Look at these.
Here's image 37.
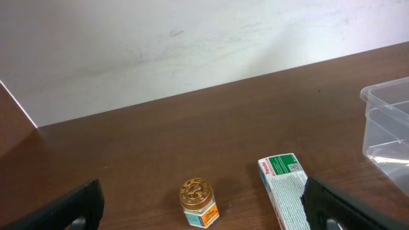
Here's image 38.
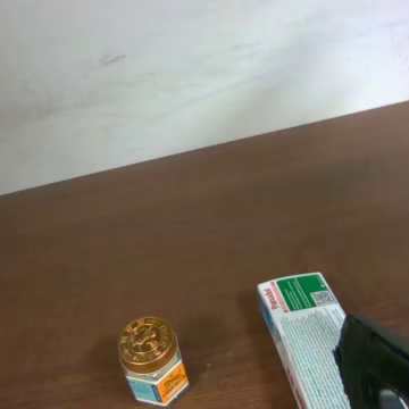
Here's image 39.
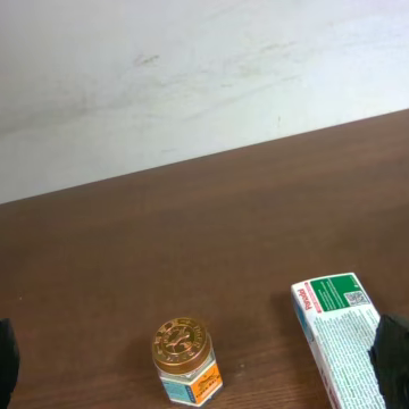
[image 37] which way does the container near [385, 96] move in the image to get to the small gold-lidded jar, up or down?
Down.
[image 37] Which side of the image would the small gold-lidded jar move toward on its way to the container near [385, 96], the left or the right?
Right.
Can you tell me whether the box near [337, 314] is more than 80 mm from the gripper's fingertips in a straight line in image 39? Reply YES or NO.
YES.
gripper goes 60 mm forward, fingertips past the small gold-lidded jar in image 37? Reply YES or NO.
NO.
